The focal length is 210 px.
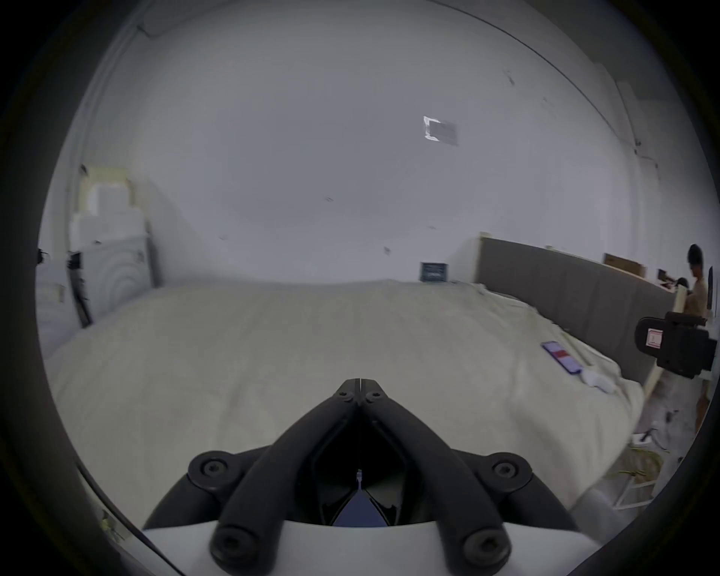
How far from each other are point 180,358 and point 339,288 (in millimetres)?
794

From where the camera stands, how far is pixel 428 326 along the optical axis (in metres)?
0.685

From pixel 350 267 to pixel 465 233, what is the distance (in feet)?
2.529

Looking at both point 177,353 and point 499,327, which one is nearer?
point 177,353

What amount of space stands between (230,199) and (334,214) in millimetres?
631

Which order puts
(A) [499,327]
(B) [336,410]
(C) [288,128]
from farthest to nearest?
(C) [288,128]
(A) [499,327]
(B) [336,410]

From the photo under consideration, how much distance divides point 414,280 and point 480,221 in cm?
61.2

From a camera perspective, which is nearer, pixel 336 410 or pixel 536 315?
pixel 336 410

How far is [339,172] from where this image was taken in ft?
3.450

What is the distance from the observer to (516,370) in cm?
43.5

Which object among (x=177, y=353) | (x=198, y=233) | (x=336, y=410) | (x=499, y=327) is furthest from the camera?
(x=198, y=233)

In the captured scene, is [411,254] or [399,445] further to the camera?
[411,254]

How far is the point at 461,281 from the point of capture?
1310 mm

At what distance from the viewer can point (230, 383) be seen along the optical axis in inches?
14.93

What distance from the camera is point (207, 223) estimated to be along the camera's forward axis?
1.035 m

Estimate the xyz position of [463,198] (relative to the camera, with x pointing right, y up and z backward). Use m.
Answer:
(0.646, 0.569, -1.160)

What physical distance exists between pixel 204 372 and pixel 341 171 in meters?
1.104

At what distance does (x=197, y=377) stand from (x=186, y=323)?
0.341 m

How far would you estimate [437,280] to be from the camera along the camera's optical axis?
1294mm

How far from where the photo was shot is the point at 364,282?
1.238 meters

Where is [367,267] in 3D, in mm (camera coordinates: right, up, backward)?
(37, 120, -1224)

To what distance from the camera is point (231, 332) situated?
22.63 inches

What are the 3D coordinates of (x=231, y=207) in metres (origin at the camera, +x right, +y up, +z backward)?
(-0.750, 0.472, -1.031)
